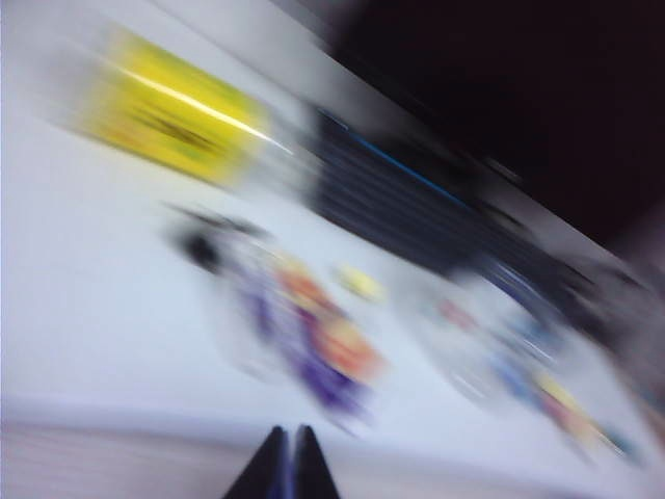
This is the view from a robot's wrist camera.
[request] hey which is further back, the spot at (89, 211) or the spot at (616, 188)
[reply] the spot at (616, 188)
[request] Is the spot at (639, 33) at a shallower depth than the spot at (95, 455)? Reply YES or NO.
[reply] NO
[request] Which object has the greater depth, the spot at (519, 174) or the spot at (290, 272)?
[reply] the spot at (519, 174)
[request] I'd like the distance from the camera to the spot at (502, 437).
[reply] approximately 33.7 centimetres
